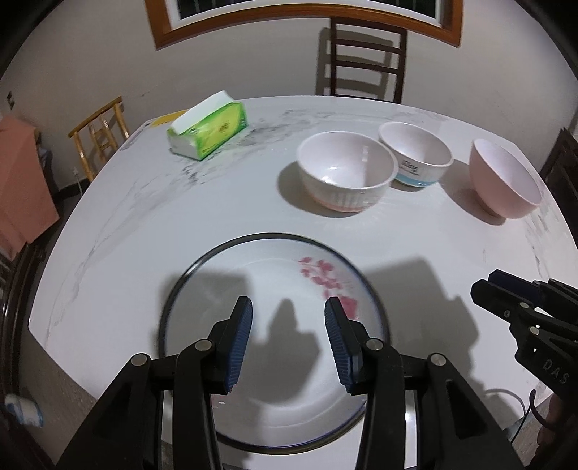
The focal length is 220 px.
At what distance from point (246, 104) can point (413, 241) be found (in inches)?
19.84

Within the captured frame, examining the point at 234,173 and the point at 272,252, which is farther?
the point at 234,173

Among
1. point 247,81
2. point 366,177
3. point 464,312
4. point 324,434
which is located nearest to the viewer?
point 324,434

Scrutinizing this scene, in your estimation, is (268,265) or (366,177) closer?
(268,265)

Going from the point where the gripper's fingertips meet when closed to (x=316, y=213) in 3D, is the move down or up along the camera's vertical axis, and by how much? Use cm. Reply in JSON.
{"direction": "up", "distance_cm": 7.4}

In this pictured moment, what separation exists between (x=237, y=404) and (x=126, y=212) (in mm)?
340

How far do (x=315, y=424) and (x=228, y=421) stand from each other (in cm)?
7.1

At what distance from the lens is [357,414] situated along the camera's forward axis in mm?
122

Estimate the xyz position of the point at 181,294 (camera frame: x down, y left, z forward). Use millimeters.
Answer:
(44, 96, 182)

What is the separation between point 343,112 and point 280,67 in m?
0.70

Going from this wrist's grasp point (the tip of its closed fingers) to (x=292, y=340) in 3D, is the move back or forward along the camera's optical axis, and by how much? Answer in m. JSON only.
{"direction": "forward", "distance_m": 0.052}

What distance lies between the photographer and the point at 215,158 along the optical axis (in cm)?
35.1

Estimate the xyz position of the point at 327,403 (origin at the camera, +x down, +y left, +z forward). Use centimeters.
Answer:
(12.9, -3.2, 14.8)

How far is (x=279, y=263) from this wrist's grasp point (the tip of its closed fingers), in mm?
74

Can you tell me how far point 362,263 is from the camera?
0.737ft

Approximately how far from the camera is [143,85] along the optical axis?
2.615 feet

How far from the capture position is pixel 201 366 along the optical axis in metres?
0.07

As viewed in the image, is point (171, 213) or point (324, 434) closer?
point (324, 434)

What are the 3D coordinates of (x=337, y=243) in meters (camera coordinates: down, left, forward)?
(-0.003, -0.054, 0.240)

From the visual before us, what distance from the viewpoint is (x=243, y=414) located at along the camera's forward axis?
14.4cm

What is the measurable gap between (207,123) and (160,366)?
0.38 metres

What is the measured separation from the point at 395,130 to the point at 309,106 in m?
0.25

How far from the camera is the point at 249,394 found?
157 mm

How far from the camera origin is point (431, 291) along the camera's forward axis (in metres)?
0.20

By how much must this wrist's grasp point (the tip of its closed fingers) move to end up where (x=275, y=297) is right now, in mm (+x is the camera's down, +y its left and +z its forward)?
(12, 11, 71)

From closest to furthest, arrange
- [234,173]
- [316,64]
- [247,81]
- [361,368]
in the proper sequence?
[361,368] < [234,173] < [316,64] < [247,81]

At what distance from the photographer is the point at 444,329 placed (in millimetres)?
175
